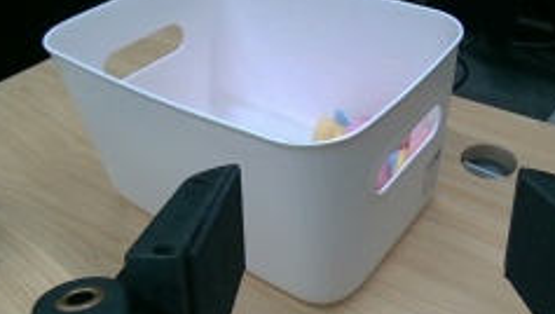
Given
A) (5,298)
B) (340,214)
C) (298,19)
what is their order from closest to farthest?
(340,214), (5,298), (298,19)

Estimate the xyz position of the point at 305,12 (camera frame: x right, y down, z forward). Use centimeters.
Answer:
(2.5, -11.9, 42.9)

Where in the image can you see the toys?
(338, 125)

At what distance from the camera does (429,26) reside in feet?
1.170

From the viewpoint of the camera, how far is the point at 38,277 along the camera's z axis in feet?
1.305

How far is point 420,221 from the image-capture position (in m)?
0.392

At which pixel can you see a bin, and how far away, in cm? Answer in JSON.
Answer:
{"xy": [371, 258], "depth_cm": 33.0}

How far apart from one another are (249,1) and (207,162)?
214mm

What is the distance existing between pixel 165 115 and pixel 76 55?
142 millimetres

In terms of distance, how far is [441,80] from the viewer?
30.8 centimetres

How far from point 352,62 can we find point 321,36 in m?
0.034

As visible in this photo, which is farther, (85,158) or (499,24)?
(499,24)

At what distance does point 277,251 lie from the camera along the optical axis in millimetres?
312

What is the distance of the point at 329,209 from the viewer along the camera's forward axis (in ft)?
0.889

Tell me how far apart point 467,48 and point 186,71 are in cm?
168.5

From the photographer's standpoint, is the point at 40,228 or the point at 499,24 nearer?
the point at 40,228

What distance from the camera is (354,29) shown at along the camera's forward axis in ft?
1.322

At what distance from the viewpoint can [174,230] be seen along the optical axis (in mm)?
79

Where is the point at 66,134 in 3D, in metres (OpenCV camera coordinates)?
(-0.212, -0.021, 0.545)
